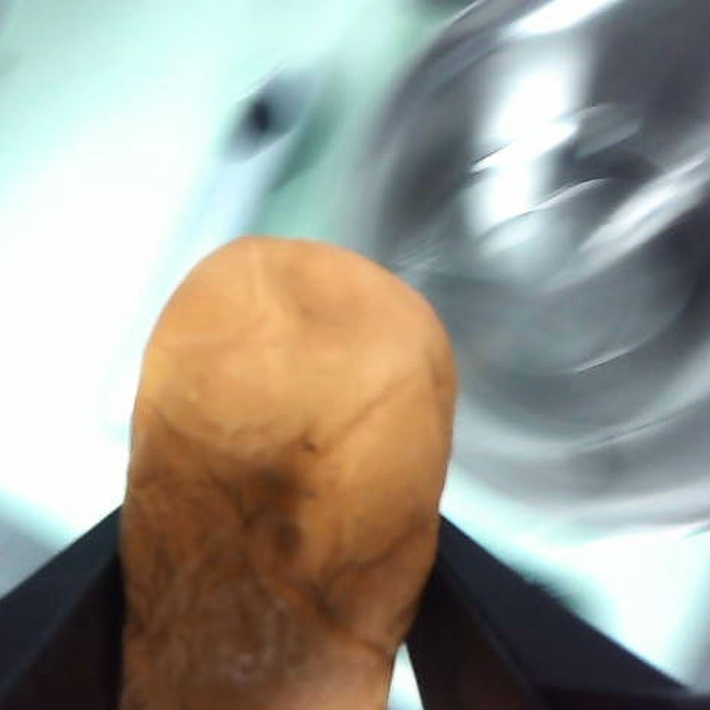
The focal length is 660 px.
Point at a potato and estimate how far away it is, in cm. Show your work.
Pixel: (286, 475)
Edges: (130, 465), (440, 499)
Span in the image = sqrt((440 - 130)**2 + (499 - 465)**2) = 312 px
Real span ~ 4.4 cm
Distance = focal length * real span / span in the image = 660 * 4.4 / 312 = 9.3 cm
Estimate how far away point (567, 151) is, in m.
0.231
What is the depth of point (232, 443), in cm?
8.8
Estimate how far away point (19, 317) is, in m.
0.278
